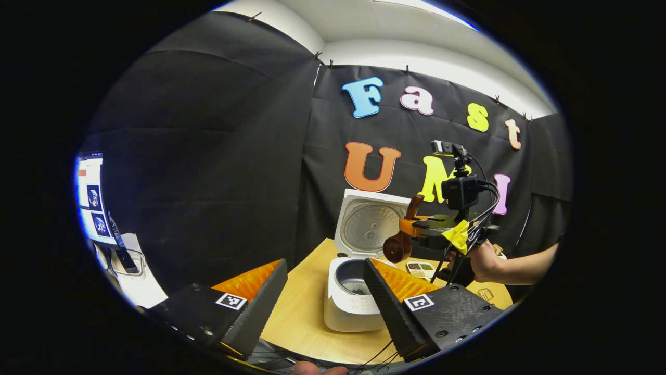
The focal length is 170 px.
| distance camera to the surface at (x=197, y=206) (centimetres) | 49.0 |
| the surface at (x=398, y=208) range from camera (centimetres) | 43.4 |
| measured depth of the surface at (x=226, y=271) (centimetres) | 60.7 |
